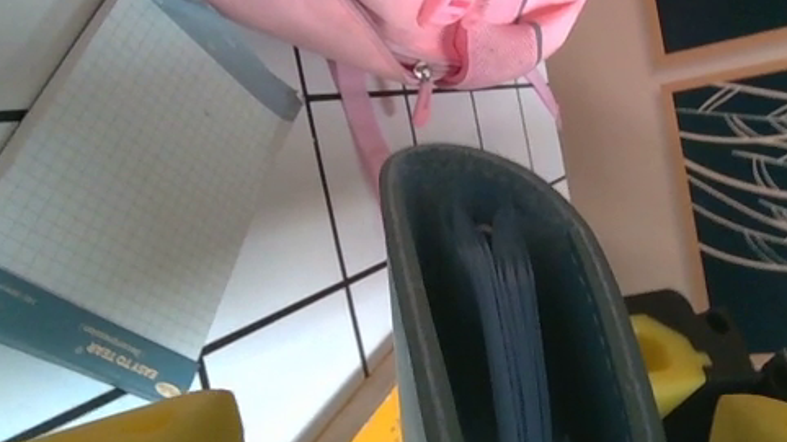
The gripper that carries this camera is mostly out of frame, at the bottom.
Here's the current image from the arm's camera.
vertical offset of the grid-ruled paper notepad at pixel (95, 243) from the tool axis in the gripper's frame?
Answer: 0.041m down
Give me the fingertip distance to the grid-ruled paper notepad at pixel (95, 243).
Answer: 0.179m
